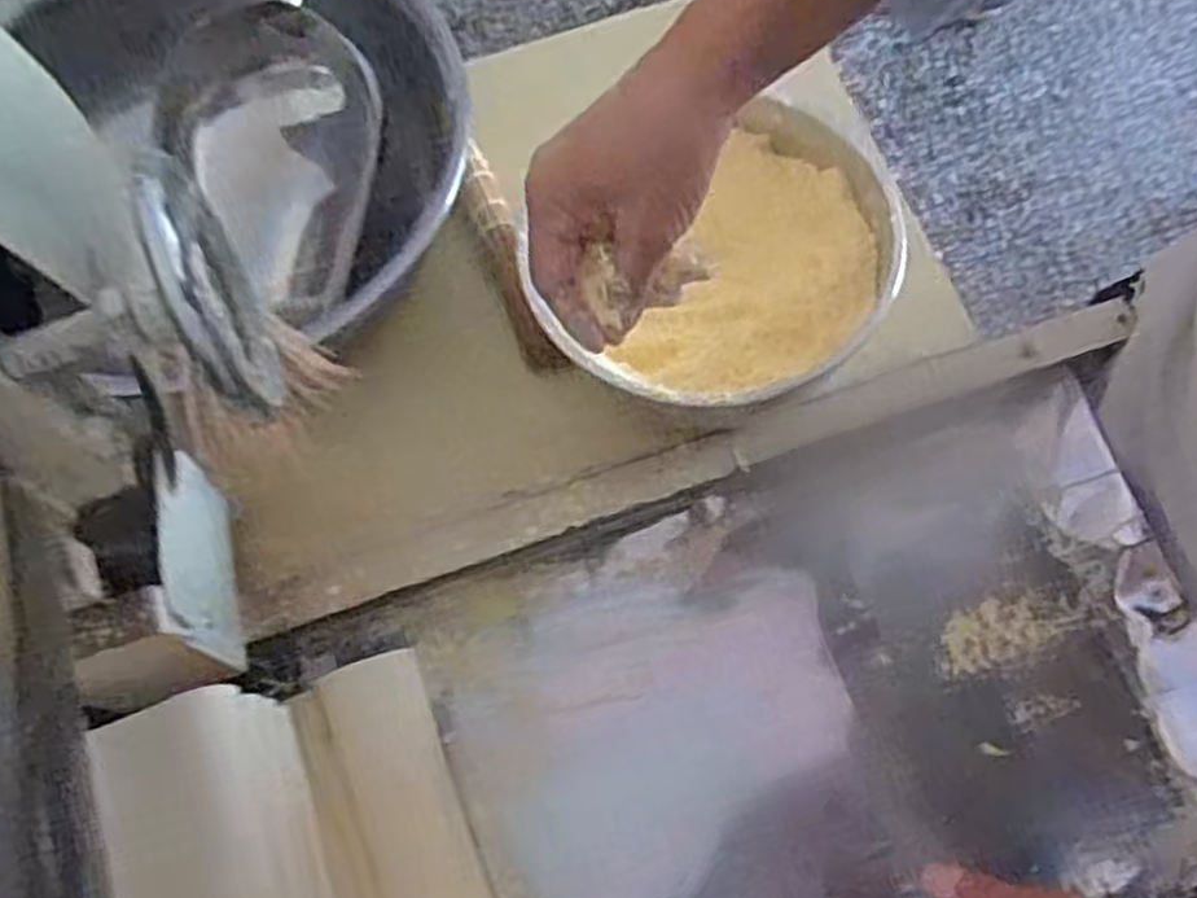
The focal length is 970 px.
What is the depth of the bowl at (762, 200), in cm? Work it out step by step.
Endpoints: (556, 352), (895, 190)
Actual size ≈ 26.1 cm
Size in the image = √((895 − 556)² + (352 − 190)²) = 376 px
Distance from the camera = focal length × actual size ÷ size in the image = 970 × 26.1 ÷ 376 = 67.3 cm
